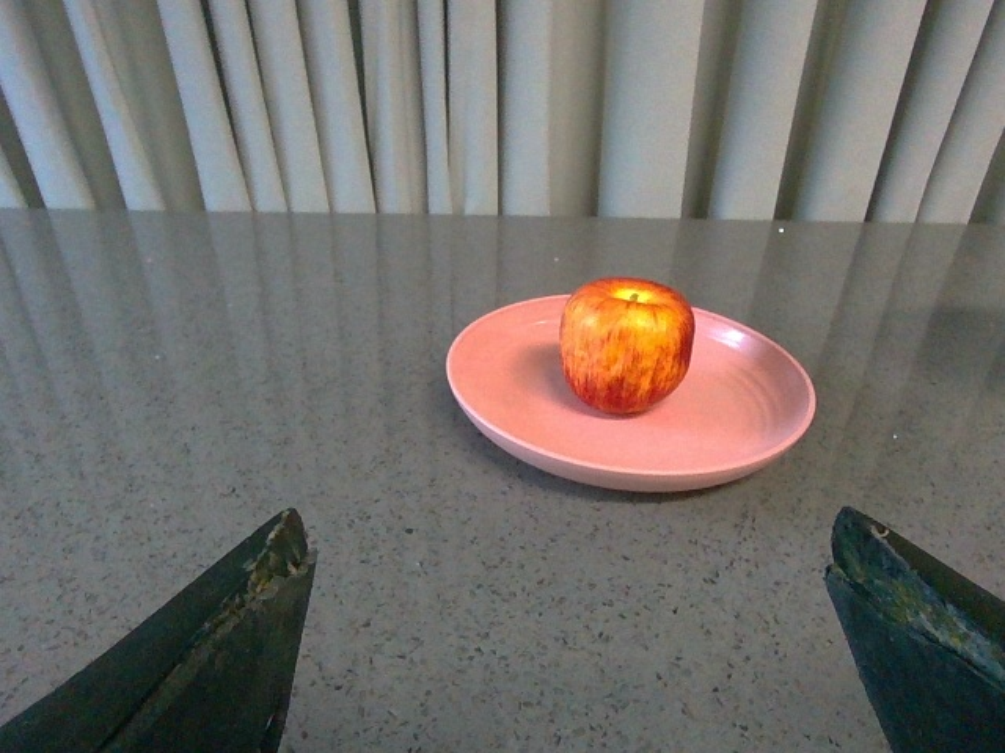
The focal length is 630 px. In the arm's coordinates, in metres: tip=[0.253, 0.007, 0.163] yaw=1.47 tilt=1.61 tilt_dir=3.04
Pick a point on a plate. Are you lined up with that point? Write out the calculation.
Plate: pixel (741, 407)
Going straight down, the gripper lands: below the picture
Gap right in the picture ≈ 0.128 m
Gap up in the picture ≈ 0.218 m
Picture right, in the arm's axes = (cos(yaw), sin(yaw)) = (cos(1.47), sin(1.47)) = (0.101, 0.995)
Picture up, in the arm's axes = (-sin(yaw), cos(yaw)) = (-0.995, 0.101)
Move = gap right × picture right + gap up × picture up = 0.128 × (0.101, 0.995) + 0.218 × (-0.995, 0.101) = (-0.204, 0.149) m
New position = tip + move = (0.253, 0.007) + (-0.204, 0.149) = (0.049, 0.156) m
Length of the move = √((-0.204)² + 0.149²) = 0.253 m
Lined up (within 0.02 m)? 0.253 ≥ 0.02, so no
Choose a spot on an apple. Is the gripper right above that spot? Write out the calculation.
Apple: pixel (625, 330)
Going straight down, the gripper lands: below the picture
Gap right in the picture ≈ 0.052 m
Gap up in the picture ≈ 0.197 m
Picture right, in the arm's axes = (cos(yaw), sin(yaw)) = (cos(1.47), sin(1.47)) = (0.101, 0.995)
Picture up, in the arm's axes = (-sin(yaw), cos(yaw)) = (-0.995, 0.101)
Move = gap right × picture right + gap up × picture up = 0.052 × (0.101, 0.995) + 0.197 × (-0.995, 0.101) = (-0.191, 0.072) m
New position = tip + move = (0.253, 0.007) + (-0.191, 0.072) = (0.062, 0.079) m
Length of the move = √((-0.191)² + 0.072²) = 0.204 m
Lined up (within 0.02 m)? 0.204 ≥ 0.02, so no
